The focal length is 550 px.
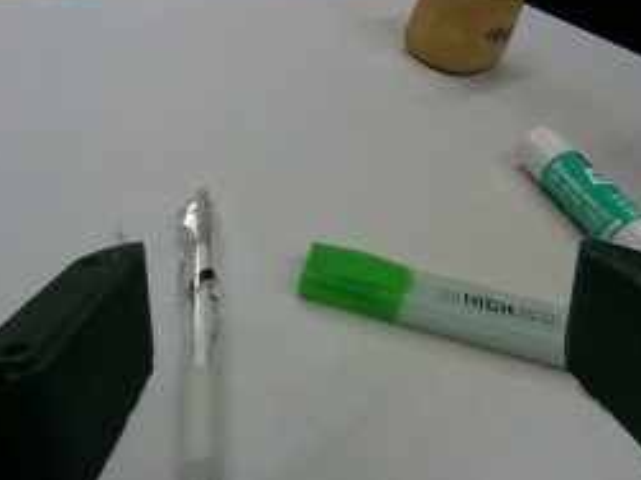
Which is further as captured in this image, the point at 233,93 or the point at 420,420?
the point at 233,93

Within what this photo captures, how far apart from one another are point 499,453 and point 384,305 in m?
0.06

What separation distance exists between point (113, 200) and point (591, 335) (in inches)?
7.95

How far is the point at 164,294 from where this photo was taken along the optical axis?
0.20m

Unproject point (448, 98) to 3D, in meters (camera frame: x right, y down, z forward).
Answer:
(0.088, -0.098, 0.382)

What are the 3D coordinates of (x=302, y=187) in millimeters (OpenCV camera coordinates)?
(-9, -26, 271)

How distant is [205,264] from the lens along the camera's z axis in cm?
21.3

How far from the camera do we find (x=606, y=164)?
35.0 centimetres

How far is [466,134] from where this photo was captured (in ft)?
1.13

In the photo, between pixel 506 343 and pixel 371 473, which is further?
pixel 506 343

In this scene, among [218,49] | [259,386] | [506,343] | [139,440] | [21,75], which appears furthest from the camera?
[218,49]

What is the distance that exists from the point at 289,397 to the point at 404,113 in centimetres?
22.5

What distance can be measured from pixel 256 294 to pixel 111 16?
0.28 meters

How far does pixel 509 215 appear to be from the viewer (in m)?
0.28

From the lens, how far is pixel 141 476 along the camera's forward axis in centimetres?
15.3

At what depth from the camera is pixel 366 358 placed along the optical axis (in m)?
0.20

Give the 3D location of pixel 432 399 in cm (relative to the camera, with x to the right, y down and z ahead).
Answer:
(3.9, 5.5, 19.1)

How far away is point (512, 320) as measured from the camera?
208 mm

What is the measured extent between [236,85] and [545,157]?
185 millimetres

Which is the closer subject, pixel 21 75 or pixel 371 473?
pixel 371 473

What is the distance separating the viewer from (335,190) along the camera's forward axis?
0.898 ft

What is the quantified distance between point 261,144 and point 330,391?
0.15 m

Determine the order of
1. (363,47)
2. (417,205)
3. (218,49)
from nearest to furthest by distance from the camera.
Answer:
(417,205), (218,49), (363,47)
